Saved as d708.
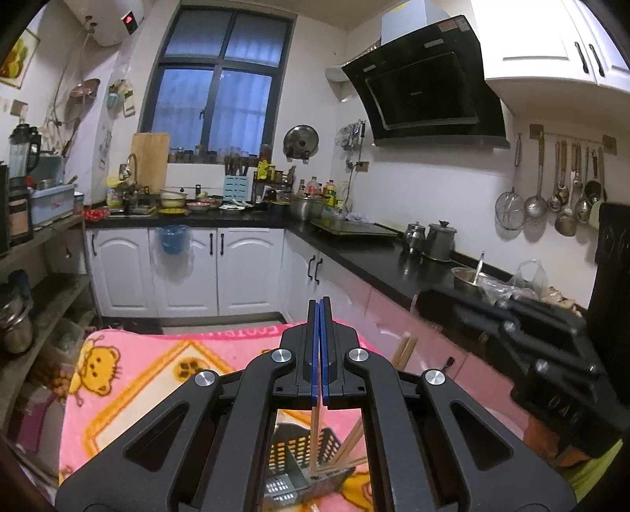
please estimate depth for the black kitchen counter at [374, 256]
93.3 cm.
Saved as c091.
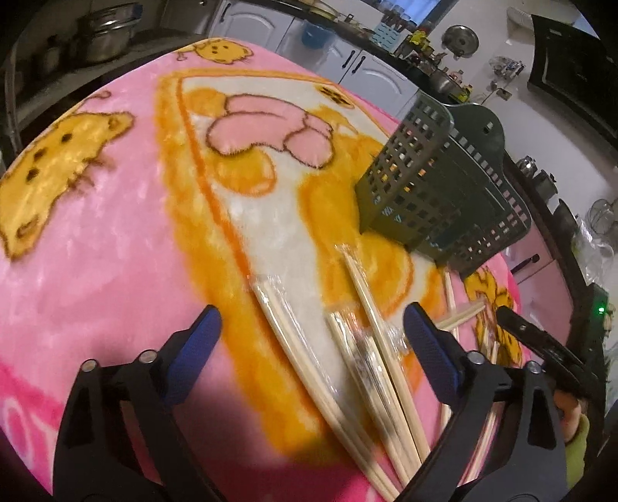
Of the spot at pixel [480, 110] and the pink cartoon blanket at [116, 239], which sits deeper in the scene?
The spot at pixel [480, 110].
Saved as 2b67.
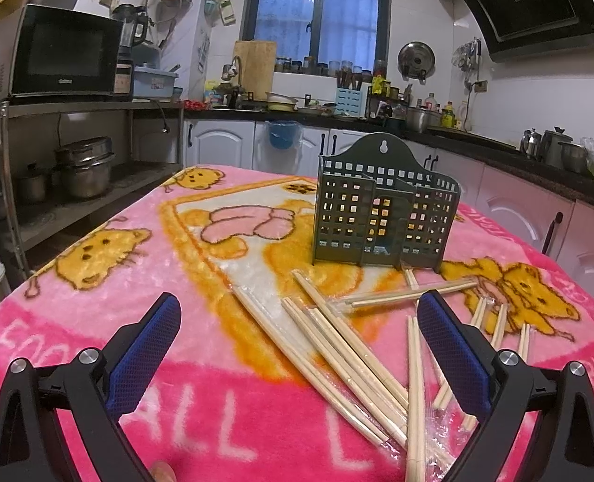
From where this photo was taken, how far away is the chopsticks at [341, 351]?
21.3 cm.
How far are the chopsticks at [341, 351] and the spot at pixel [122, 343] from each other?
17.5 cm.
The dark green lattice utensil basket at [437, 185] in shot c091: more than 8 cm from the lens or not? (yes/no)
Yes.
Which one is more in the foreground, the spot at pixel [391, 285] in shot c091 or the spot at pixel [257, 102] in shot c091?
The spot at pixel [391, 285] in shot c091.
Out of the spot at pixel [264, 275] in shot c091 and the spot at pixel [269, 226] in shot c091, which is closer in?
The spot at pixel [264, 275] in shot c091.
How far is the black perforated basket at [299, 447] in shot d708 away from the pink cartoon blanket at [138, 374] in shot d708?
39.8 cm.
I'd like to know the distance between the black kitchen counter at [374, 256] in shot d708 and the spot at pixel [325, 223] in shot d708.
40.9 cm.
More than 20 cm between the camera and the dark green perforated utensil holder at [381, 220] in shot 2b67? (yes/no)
Yes.
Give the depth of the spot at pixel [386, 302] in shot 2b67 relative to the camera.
27.1 cm.
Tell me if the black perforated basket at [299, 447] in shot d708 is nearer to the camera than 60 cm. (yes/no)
Yes.
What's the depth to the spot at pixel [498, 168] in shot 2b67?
66.0 cm.
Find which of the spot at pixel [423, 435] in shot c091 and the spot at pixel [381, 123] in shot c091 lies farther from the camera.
The spot at pixel [381, 123] in shot c091.
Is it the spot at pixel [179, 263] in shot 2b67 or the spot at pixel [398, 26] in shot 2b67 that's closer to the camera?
The spot at pixel [179, 263] in shot 2b67.
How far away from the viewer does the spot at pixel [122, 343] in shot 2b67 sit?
7.2 cm.
